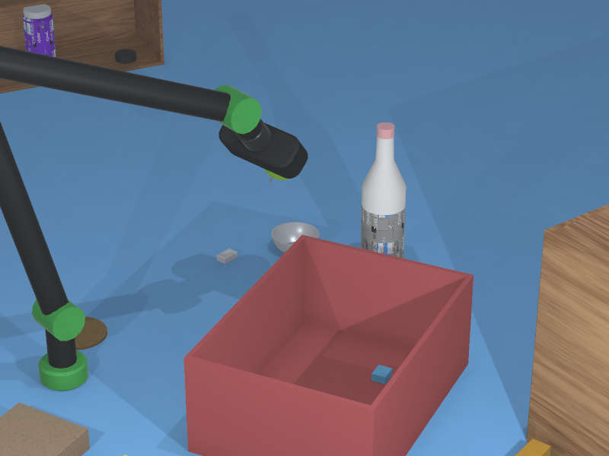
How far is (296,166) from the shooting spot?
255.4cm

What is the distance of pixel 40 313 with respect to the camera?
2.471m

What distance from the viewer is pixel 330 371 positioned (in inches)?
100.71

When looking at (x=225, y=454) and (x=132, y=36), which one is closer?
(x=225, y=454)

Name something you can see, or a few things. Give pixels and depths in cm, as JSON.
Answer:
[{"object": "block", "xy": [381, 374], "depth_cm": 252.3}, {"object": "bowl", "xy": [291, 233], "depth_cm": 292.6}]

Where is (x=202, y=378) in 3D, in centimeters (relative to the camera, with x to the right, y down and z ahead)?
(-14.9, 21.8, 229.8)

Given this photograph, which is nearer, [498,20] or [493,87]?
[493,87]

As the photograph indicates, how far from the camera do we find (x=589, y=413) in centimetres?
225.7

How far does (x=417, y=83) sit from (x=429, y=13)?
1.399ft

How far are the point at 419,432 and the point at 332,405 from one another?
24.8cm

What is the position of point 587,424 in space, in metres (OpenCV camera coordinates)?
(0.406, 0.282, 2.268)

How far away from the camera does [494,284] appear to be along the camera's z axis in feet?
9.179

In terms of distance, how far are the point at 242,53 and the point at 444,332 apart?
1.451 metres

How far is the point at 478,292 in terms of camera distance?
277.6 centimetres

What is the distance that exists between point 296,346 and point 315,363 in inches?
2.37

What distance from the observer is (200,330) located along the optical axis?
266.7 cm

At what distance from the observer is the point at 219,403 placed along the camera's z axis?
7.564 feet

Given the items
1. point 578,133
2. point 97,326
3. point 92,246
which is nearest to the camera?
point 97,326
